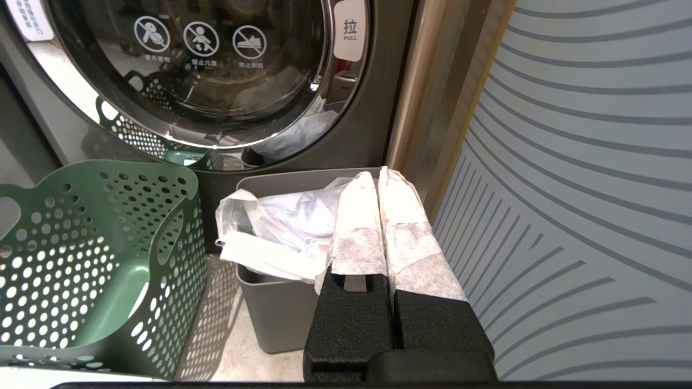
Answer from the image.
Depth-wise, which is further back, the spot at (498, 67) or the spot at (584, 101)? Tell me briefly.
The spot at (498, 67), it's more distant.
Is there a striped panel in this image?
yep
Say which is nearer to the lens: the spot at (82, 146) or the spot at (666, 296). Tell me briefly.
The closer one is the spot at (666, 296).
